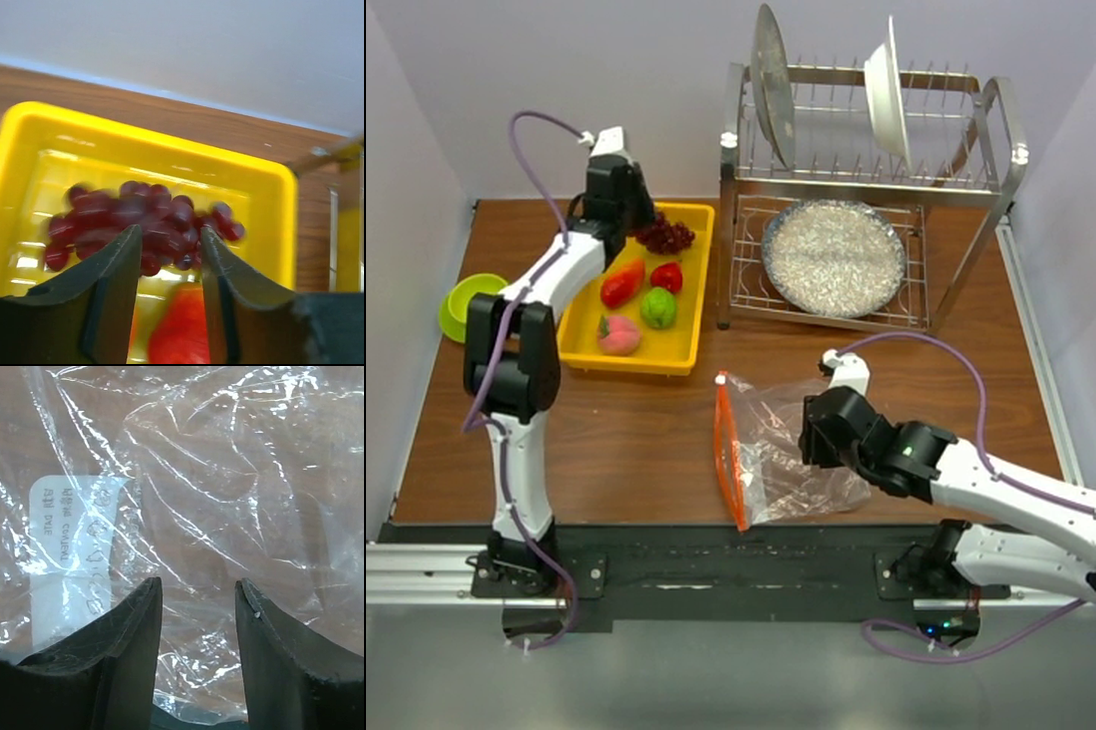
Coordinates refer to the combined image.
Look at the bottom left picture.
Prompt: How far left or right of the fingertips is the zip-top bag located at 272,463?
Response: Right: 1.6 inches.

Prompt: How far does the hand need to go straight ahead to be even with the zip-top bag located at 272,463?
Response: About 3.5 inches.

